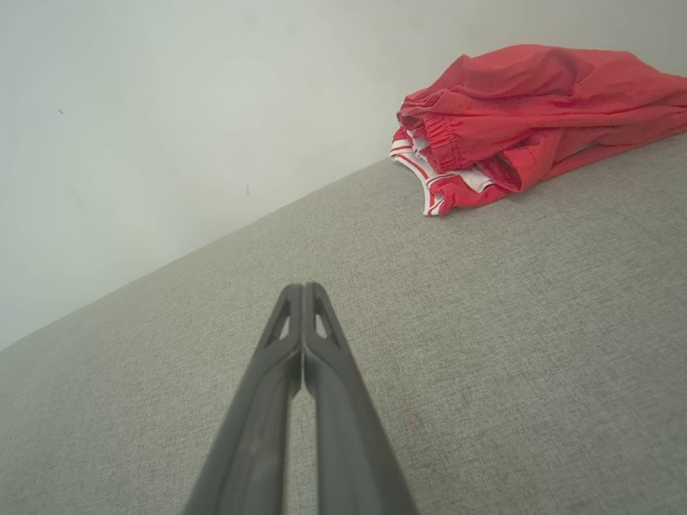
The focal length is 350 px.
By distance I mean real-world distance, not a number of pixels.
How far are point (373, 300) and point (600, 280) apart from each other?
0.414 feet

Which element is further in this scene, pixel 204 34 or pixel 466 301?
pixel 204 34

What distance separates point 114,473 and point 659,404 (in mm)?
294

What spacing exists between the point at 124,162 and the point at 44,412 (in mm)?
421

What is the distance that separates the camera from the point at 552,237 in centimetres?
23.0

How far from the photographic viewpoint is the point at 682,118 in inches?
10.05

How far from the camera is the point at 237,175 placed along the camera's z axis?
60.0 centimetres

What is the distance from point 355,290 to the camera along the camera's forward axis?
255 millimetres

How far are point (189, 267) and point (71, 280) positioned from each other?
1.358ft

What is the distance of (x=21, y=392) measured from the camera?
0.331 m

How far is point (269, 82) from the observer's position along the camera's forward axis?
545 millimetres

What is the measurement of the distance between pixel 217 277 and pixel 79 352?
0.173 meters

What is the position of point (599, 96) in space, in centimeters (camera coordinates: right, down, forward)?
(17.0, -10.7, 24.9)

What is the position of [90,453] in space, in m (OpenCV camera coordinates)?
(-0.183, 0.141, 0.227)

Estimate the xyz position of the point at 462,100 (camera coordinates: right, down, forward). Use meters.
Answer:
(0.083, -0.109, 0.260)

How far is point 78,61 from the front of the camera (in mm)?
494

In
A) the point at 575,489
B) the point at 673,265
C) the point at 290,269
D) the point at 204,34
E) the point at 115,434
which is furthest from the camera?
the point at 204,34

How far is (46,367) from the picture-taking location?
0.356 metres

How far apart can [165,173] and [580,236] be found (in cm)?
58.7

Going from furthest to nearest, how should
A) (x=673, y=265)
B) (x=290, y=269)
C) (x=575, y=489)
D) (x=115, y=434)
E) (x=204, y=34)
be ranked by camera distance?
(x=204, y=34)
(x=290, y=269)
(x=115, y=434)
(x=673, y=265)
(x=575, y=489)

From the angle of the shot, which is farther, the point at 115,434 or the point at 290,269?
the point at 290,269

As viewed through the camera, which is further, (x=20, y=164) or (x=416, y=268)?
(x=20, y=164)

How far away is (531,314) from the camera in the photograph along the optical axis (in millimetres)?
191
